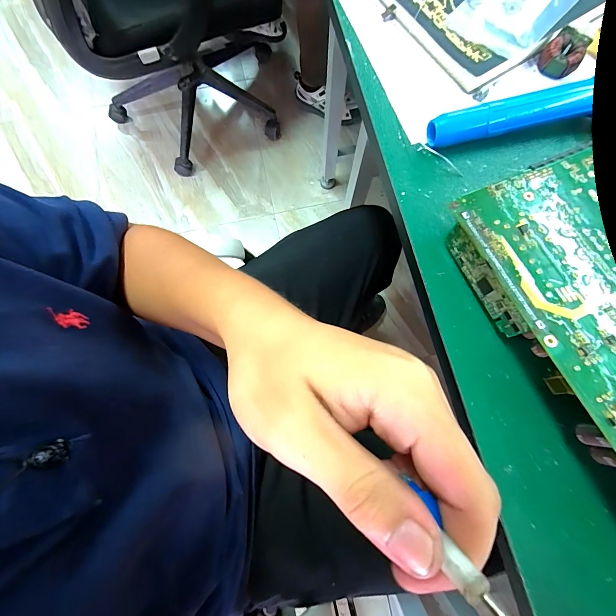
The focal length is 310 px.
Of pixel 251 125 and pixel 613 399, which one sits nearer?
pixel 613 399

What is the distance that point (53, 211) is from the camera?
0.23 meters

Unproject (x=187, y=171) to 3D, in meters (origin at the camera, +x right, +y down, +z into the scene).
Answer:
(-0.441, -0.497, 1.120)

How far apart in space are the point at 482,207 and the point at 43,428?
309 millimetres

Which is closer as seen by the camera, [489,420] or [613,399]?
[613,399]

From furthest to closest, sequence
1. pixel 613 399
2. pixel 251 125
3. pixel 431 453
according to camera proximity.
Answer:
pixel 251 125 → pixel 613 399 → pixel 431 453

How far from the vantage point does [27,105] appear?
1224mm

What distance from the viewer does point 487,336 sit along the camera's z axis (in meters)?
0.24

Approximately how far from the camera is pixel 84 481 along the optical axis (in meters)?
0.18

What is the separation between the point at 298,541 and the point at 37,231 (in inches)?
14.69

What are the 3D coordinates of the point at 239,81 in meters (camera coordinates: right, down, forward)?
(-0.280, -0.928, 1.255)

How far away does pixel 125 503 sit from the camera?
19.6cm

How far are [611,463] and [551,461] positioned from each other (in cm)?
3.6

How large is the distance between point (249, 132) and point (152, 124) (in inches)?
15.52

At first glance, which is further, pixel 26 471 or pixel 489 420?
pixel 489 420

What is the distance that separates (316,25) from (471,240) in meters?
1.04

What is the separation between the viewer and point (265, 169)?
115.4 cm

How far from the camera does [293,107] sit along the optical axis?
48.14 inches

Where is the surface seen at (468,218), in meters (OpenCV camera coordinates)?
(0.115, -0.064, 0.218)

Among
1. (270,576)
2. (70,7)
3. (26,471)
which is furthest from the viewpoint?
(70,7)

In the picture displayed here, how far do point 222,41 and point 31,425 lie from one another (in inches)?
57.11

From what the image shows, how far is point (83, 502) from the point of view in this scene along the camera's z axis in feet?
0.57

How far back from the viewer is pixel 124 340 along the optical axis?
0.25 metres
